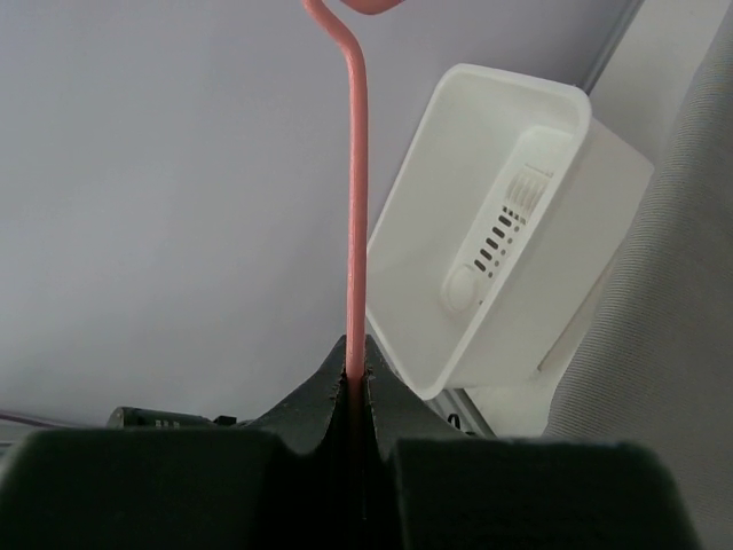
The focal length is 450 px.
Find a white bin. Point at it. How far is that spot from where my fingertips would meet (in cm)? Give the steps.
Where the fingertips would meet: at (355, 340), depth ≈ 14.9 cm
White bin: at (515, 197), depth ≈ 62.5 cm
Ahead = object depth − fingertip depth = 62.5 − 14.9 = 47.6 cm
Right of the fingertips ≈ 21.2 cm
Down from the fingertips ≈ -13.4 cm
Distance = √(ahead² + right² + down²) = √(47.6² + 21.2² + (-13.4)²) = 53.8 cm
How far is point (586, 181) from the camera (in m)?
0.403
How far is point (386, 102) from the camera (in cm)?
58.4
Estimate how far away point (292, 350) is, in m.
0.745
